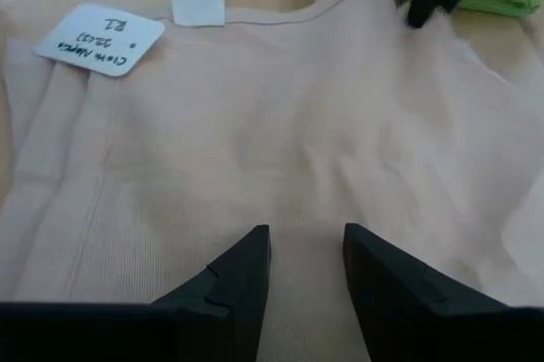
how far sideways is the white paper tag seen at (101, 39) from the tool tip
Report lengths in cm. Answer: The TCP must translate sideways to align with the white paper tag seen at (101, 39), by 9.9 cm left.
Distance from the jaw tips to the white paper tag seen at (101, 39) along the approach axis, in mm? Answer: The approach-axis offset between the TCP and the white paper tag seen at (101, 39) is 78 mm.
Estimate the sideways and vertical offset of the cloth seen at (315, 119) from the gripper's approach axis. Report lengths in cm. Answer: In the end effector's frame, pointing the fingers straight at the cloth seen at (315, 119) calls for a shift of 0.6 cm right and 3.3 cm up.
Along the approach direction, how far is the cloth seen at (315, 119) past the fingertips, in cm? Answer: The forward offset of the cloth seen at (315, 119) from the gripper's fingertips along the approach axis is 5.3 cm.
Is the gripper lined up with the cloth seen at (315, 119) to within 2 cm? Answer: No.
